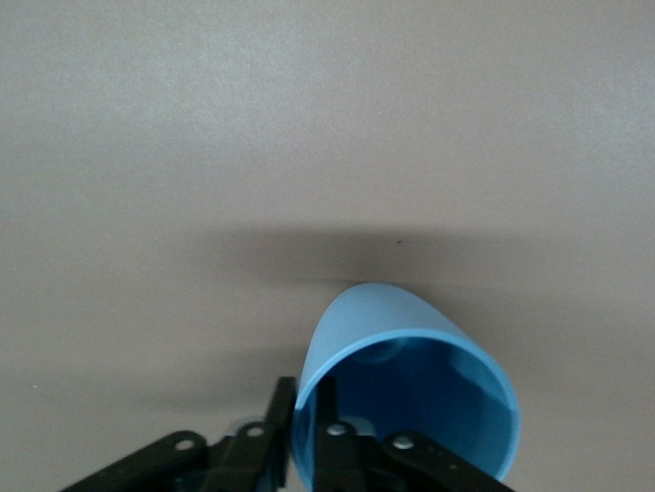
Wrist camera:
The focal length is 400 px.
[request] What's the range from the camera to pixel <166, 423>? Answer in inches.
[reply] 9.5 in
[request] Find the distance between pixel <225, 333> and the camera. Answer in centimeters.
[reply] 23.0 cm
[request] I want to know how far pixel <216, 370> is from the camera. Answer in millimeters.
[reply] 236 mm
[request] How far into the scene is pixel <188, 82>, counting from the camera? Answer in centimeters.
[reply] 19.6 cm
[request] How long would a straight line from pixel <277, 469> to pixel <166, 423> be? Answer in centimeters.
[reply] 15.0 cm
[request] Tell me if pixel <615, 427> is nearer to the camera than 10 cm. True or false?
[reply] False
